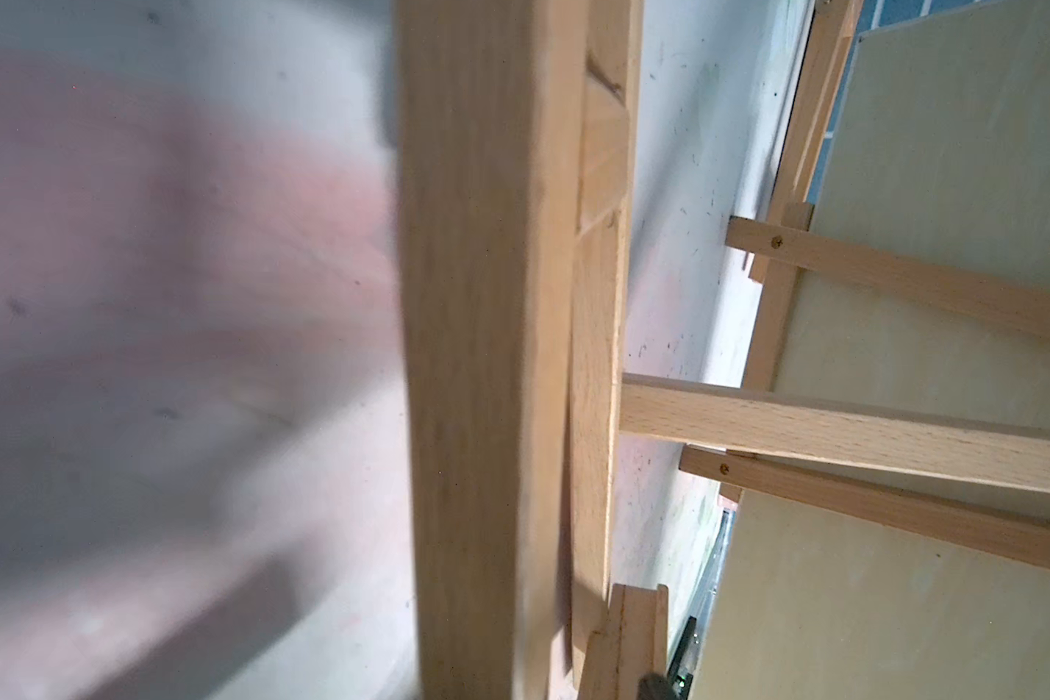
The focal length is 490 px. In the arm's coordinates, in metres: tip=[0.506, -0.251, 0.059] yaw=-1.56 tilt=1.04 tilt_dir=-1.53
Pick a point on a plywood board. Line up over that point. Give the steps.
Plywood board: at (1049, 152)
Where the gripper would land: (386, 594)
Error right in the picture ≈ 0.259 m
Error up in the picture ≈ 0.085 m
Picture right, in the arm's axes = (cos(yaw), sin(yaw)) = (cos(-1.56), sin(-1.56)) = (0.011, -1.000)
Picture up, in the arm's axes = (-sin(yaw), cos(yaw)) = (1.000, 0.011)
Move = error right × picture right + error up × picture up = 0.259 × (0.011, -1.000) + 0.085 × (1.000, 0.011) = (0.088, -0.258) m
Target = tip + move = (0.506, -0.251) + (0.088, -0.258) = (0.594, -0.509) m
Distance to move = √(0.088² + (-0.258)²) = 0.273 m
Lined up before the move (within 0.02 m)? 0.273 ≥ 0.02, so no
